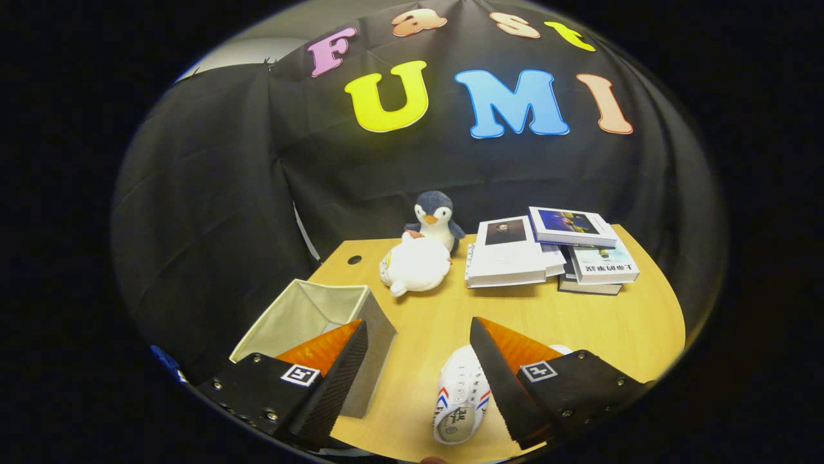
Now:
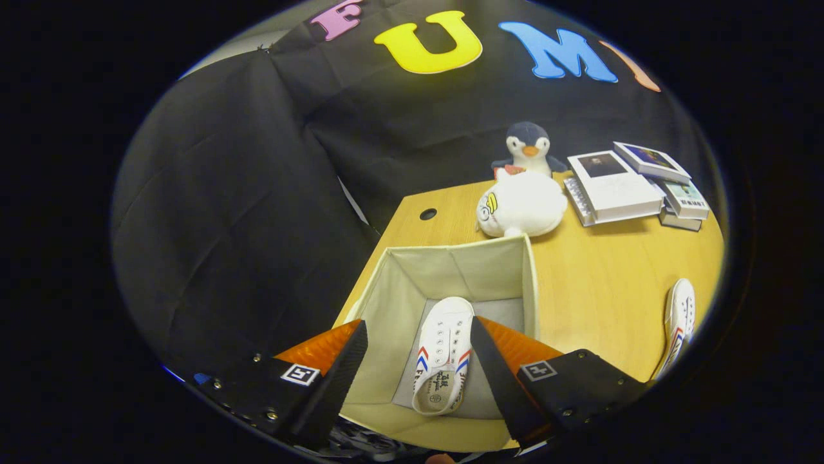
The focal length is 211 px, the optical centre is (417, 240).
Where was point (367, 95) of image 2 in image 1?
[328, 145]
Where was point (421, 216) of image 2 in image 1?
[349, 261]
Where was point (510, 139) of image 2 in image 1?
[416, 207]
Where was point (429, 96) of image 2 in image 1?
[375, 155]
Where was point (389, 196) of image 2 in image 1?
[333, 238]
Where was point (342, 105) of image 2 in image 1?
[309, 150]
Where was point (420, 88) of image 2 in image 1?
[369, 145]
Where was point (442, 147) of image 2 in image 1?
[379, 202]
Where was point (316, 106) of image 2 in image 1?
[289, 144]
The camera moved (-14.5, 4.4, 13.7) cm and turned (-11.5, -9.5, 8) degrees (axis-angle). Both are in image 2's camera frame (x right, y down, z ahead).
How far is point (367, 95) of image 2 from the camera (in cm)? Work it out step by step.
Match in image 1: (328, 145)
Lens distortion: too large to triangulate
Estimated depth ≈ 58.8 cm
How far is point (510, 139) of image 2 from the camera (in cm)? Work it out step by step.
Match in image 1: (416, 207)
Lens distortion: too large to triangulate
Estimated depth ≈ 40.8 cm
